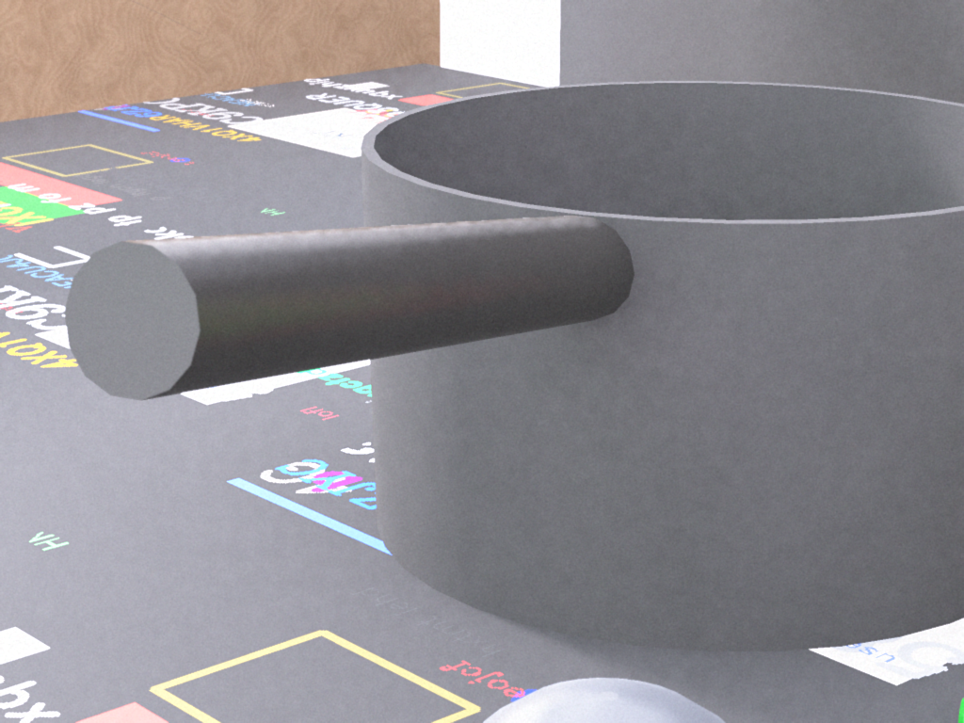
Range to the point at (x=88, y=277)?

30.5 centimetres

Tell me the distance between the point at (x=677, y=337) and the pot at (x=674, y=375).

0.8 centimetres

How far is the pot at (x=674, y=375) from me, looking through this camera?

45.7 centimetres

Which is farther from the spot the photo was taken from, the point at (x=366, y=475) or the point at (x=677, y=337)?

The point at (x=366, y=475)

Can you tell how far the point at (x=433, y=393) is from the camera?

49.1 centimetres

Find the distance between the point at (x=704, y=295) and the camera.

45.0 centimetres

